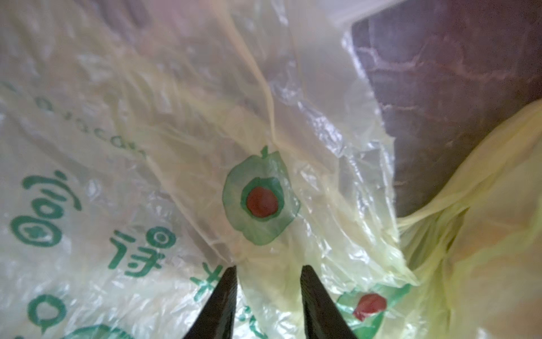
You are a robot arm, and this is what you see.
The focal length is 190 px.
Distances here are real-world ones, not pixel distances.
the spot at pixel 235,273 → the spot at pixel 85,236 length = 70 mm
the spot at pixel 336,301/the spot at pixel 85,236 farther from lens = the spot at pixel 336,301
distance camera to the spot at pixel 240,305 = 106 mm
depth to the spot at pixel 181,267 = 95 mm
